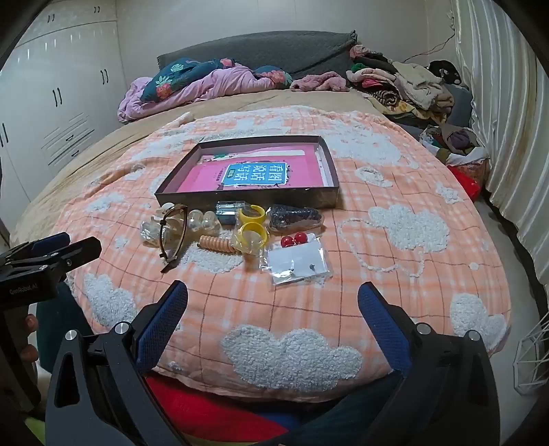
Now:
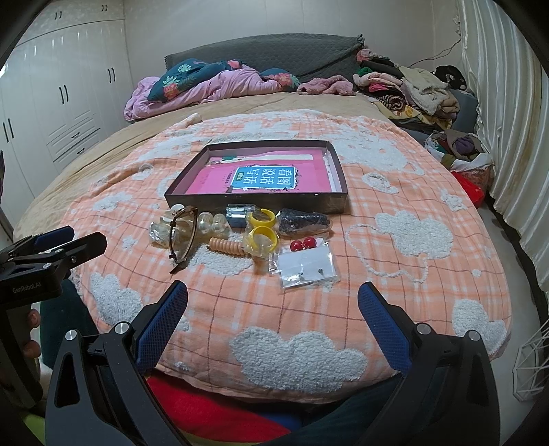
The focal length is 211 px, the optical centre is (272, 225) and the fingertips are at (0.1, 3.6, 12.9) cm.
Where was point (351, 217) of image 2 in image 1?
[344, 212]
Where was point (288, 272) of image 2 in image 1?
[279, 269]
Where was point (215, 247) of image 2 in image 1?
[206, 245]
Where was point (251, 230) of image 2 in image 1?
[241, 226]
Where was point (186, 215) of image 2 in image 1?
[176, 213]
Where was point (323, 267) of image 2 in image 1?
[314, 262]
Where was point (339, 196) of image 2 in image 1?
[330, 190]
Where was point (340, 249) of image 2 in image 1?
[332, 244]
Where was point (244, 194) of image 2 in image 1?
[235, 191]
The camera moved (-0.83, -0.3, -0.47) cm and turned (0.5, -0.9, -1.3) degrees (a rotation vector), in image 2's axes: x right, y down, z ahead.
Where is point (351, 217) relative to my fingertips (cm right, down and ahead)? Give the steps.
Same point in image 1: (344, 212)
Lens distortion: small
Without the rotation = (344, 212) rotated by (-0.5, 0.9, 1.3) degrees = (348, 215)
Parallax in x = 348 − 351 = -3 px, too small to triangulate
Depth ≈ 31.0 cm
Right of the camera ≈ 12.3 cm
Down from the camera ≈ -1.2 cm
From the fingertips = (right, down, depth) − fingertips = (12.3, -1.2, 31.0) − (0.1, 3.6, 12.9) = (12.2, -4.8, 18.1) cm
If I closed now, would that point be between the fingertips? no
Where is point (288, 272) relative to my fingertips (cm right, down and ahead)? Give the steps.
Same point in image 1: (279, 269)
Lens distortion: small
Without the rotation = (279, 269) rotated by (-0.5, 0.9, 1.3) degrees = (281, 271)
Parallax in x = 281 − 288 = -7 px, too small to triangulate
Depth ≈ 24.1 cm
Right of the camera ≈ 1.9 cm
Down from the camera ≈ 5.5 cm
From the fingertips = (right, down, depth) − fingertips = (1.9, 5.5, 24.1) − (0.1, 3.6, 12.9) = (1.8, 1.9, 11.2) cm
If I closed now, would that point be between the fingertips? no
